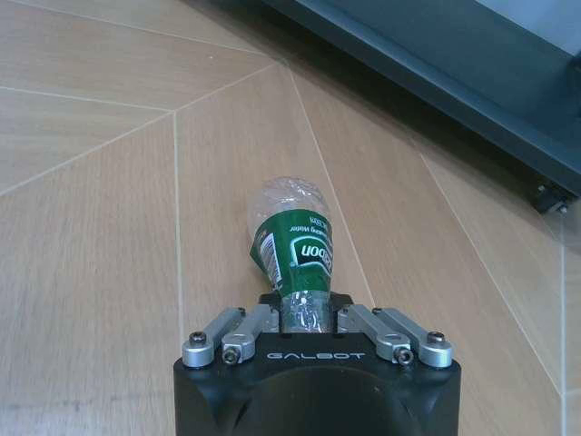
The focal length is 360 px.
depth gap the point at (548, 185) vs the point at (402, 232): 3.1 inches
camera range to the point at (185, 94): 13.4 inches
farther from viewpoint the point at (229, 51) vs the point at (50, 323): the point at (229, 51)
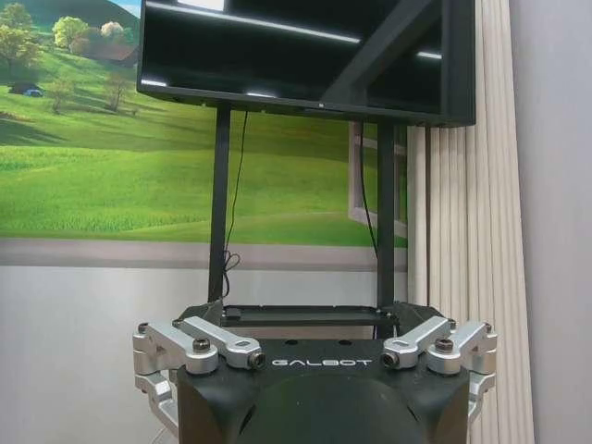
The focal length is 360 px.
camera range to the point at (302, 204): 47.8 inches
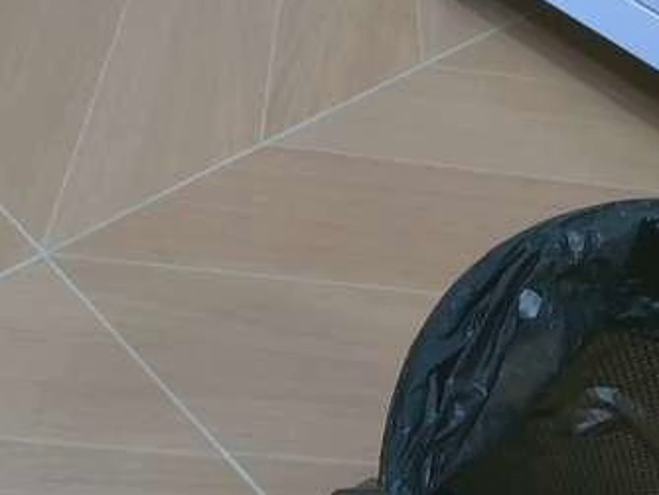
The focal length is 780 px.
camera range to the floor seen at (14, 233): 21.8 inches
